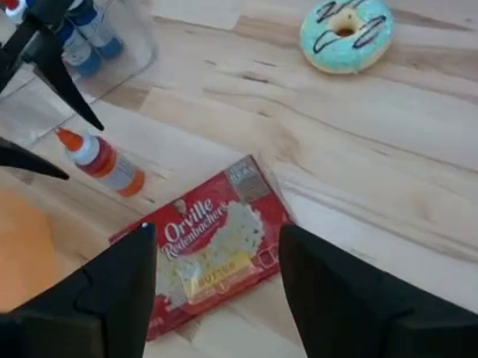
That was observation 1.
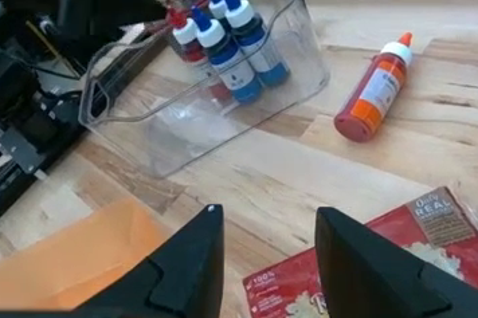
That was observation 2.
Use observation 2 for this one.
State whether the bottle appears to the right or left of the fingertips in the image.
right
